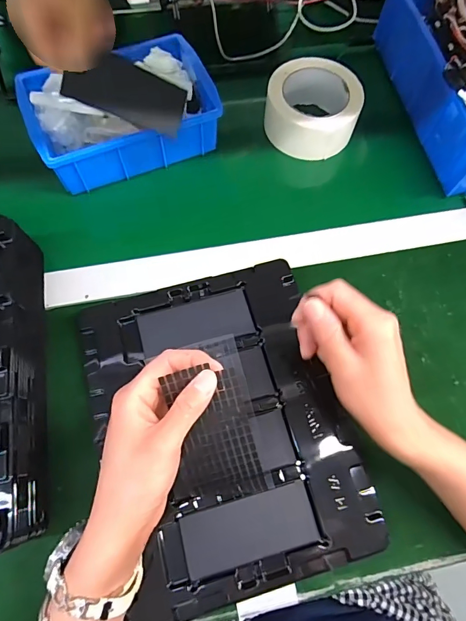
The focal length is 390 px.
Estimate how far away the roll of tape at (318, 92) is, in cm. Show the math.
Edge pixels: (314, 56), (314, 161)
Real size ≈ 12.8 cm
Size in pixels = 161 - 56 = 105 px
Distance = focal length * real size / size in pixels = 390 * 12.8 / 105 = 47.5 cm
